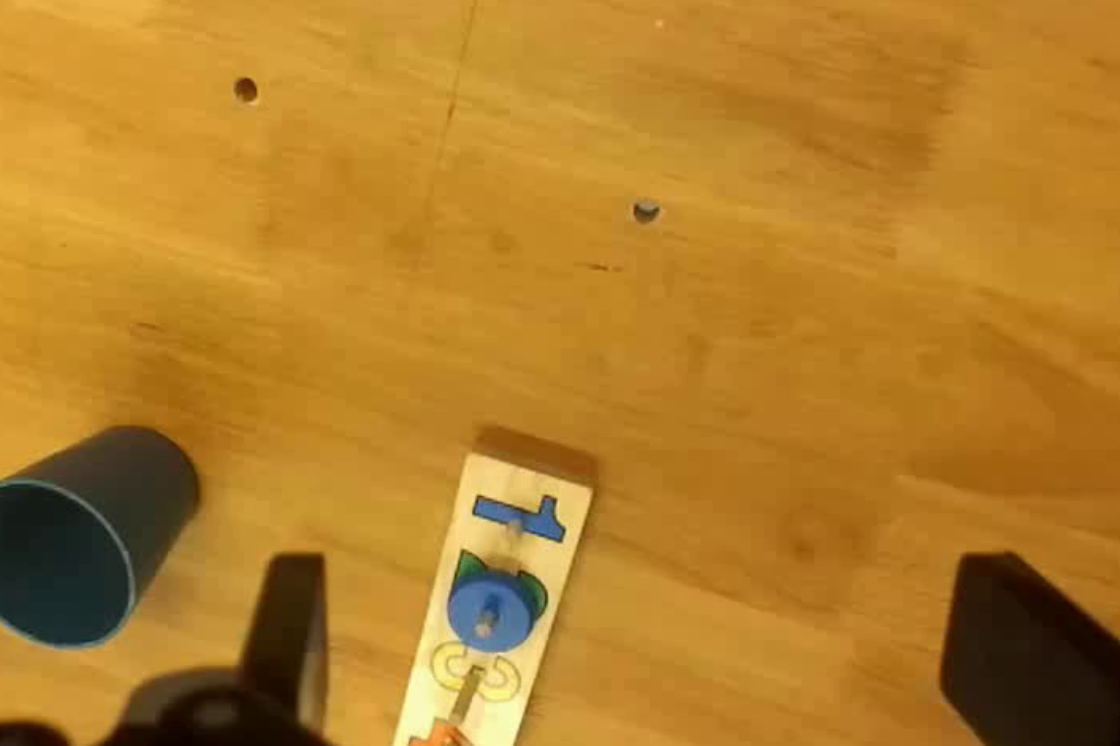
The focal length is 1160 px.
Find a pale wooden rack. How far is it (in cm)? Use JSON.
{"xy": [502, 716], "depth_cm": 52.0}
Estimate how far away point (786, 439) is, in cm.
44.3
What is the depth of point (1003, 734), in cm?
14.8
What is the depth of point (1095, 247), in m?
0.388
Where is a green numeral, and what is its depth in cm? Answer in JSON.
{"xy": [536, 593], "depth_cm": 48.8}
